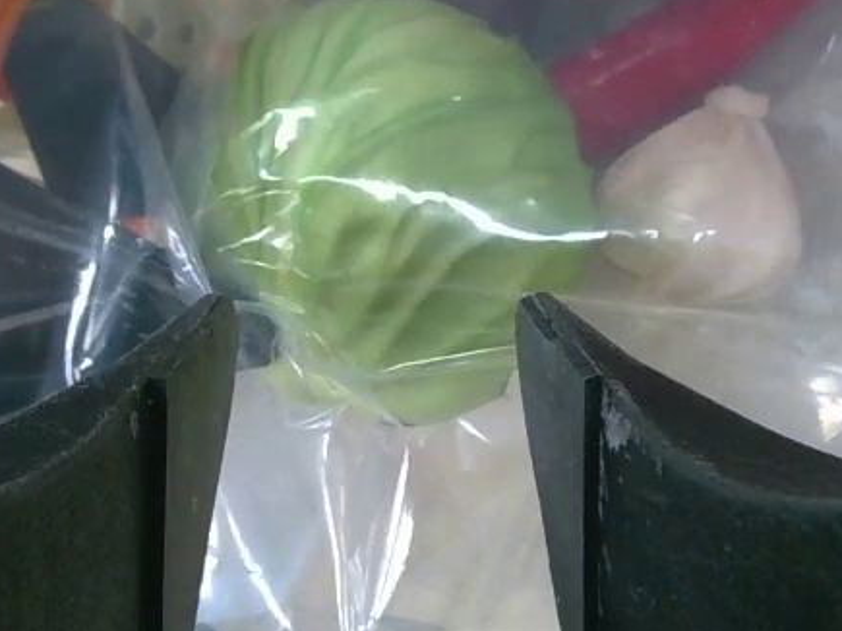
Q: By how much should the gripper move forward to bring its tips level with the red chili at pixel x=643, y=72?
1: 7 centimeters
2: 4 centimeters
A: 1
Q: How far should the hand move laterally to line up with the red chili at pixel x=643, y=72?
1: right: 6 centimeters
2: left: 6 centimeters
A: 1
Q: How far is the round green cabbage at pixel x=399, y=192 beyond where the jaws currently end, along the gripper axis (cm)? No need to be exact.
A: 2 centimeters
